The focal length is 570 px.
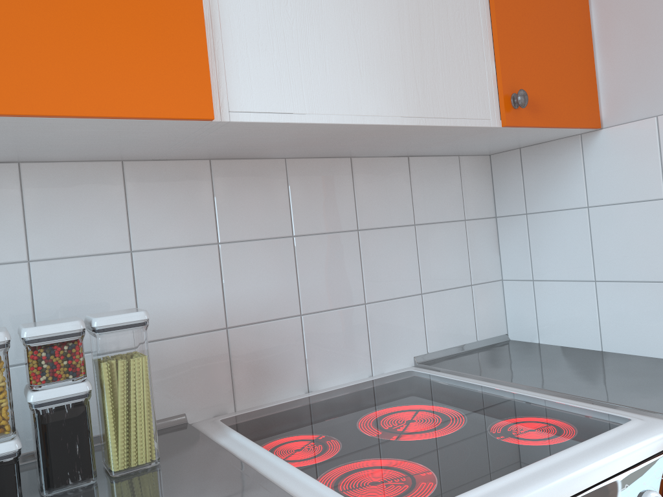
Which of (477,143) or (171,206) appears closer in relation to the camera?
(171,206)

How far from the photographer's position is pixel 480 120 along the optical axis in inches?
46.9

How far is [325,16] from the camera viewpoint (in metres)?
1.01

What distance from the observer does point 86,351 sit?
3.63 feet

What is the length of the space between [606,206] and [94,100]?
119 cm

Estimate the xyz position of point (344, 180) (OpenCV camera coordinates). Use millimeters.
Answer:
(76, -154, 1430)

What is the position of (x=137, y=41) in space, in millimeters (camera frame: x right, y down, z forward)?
(-254, -288, 825)

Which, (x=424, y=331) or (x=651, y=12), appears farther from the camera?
(x=424, y=331)

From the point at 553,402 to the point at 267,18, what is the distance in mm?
869

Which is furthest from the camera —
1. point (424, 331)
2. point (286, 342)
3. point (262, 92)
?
point (424, 331)

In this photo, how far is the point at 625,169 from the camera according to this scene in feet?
4.43

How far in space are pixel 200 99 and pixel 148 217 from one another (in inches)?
15.3

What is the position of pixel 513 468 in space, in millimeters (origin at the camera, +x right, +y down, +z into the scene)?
(283, 321, 814)

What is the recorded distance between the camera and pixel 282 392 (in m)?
1.31

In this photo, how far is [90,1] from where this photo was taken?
795 mm

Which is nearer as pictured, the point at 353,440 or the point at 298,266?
the point at 353,440

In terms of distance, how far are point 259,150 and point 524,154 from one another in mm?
795

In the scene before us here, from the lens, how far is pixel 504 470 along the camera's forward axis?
0.81m

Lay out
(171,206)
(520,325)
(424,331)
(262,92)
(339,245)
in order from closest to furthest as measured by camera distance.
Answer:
(262,92)
(171,206)
(339,245)
(424,331)
(520,325)

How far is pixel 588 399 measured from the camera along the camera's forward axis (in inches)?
42.7

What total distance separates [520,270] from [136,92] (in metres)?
1.21

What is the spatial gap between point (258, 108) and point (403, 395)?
68cm

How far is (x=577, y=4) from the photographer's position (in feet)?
4.46
